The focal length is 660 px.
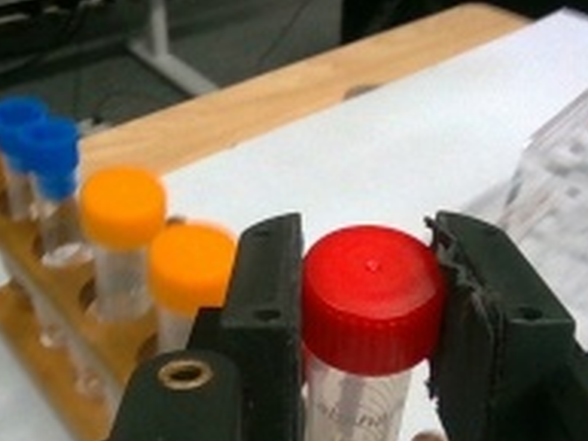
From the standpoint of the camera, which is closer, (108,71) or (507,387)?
(507,387)

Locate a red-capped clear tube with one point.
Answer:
(370,296)

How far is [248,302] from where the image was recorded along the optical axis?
3.09 inches

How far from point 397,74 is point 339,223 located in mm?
241

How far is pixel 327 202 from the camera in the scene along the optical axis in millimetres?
378

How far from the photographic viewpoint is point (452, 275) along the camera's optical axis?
8.7 cm

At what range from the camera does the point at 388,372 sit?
0.296 feet

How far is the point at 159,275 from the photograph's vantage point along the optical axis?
145 millimetres

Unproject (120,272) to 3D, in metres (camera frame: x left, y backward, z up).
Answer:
(0.045, -0.171, -0.014)

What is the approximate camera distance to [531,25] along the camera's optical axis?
0.61 metres

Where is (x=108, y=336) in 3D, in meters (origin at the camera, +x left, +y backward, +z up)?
(0.050, -0.180, -0.032)

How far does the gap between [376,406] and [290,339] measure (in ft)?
0.09

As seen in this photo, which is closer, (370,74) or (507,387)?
(507,387)

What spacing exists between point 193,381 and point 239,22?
7.349ft

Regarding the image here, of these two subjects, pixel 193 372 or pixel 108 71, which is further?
pixel 108 71

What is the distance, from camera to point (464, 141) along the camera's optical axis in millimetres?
440

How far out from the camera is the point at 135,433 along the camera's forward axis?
2.39 inches

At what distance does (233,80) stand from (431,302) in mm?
1841
